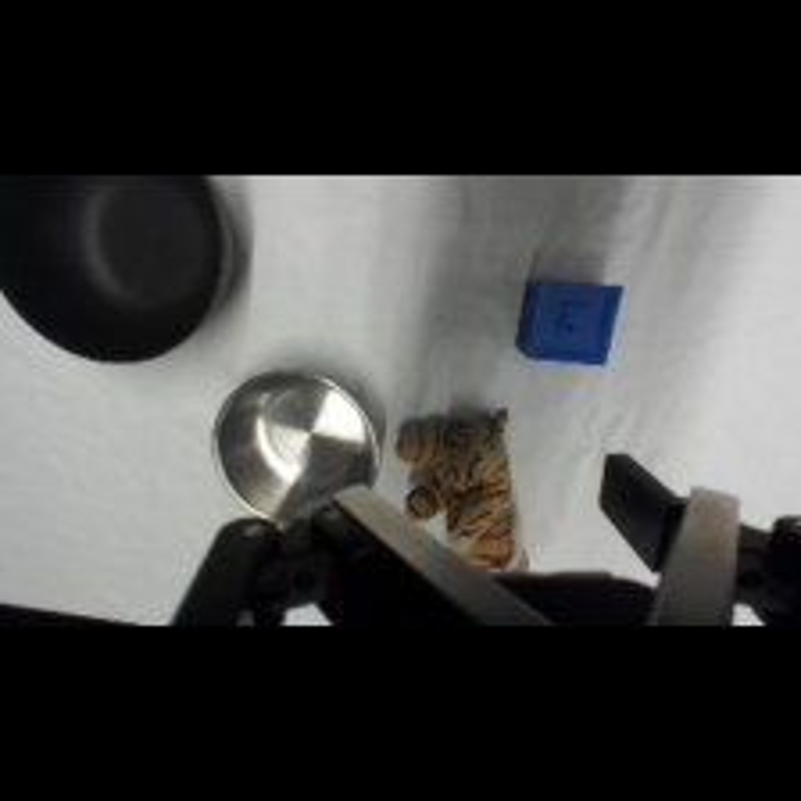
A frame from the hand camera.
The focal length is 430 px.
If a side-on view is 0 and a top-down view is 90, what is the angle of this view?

Around 75°.

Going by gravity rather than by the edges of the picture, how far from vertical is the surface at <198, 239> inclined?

Around 90°.

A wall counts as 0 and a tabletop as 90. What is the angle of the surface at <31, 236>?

Around 31°.

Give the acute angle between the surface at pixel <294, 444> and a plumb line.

Around 89°.

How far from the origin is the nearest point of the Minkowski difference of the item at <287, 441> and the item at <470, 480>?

Around 0.019 m.

